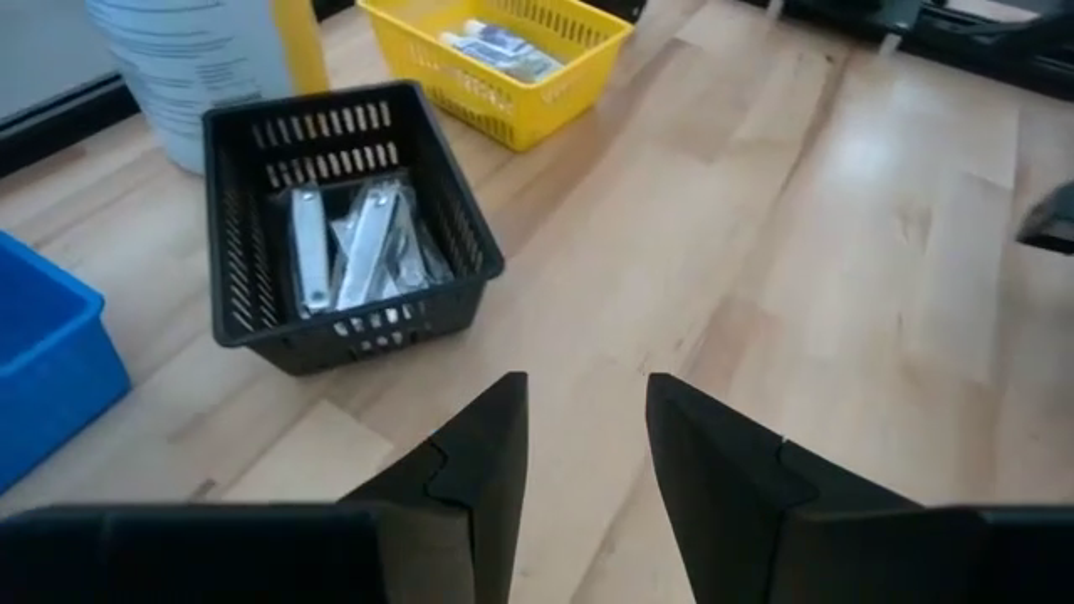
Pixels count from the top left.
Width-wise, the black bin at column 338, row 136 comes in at 11.1 cm.
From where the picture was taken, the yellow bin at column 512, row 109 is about 32.4 cm away.
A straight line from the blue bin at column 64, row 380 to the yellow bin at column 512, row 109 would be 25.0 cm long.
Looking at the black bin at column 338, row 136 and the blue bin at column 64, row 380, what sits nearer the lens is the blue bin.
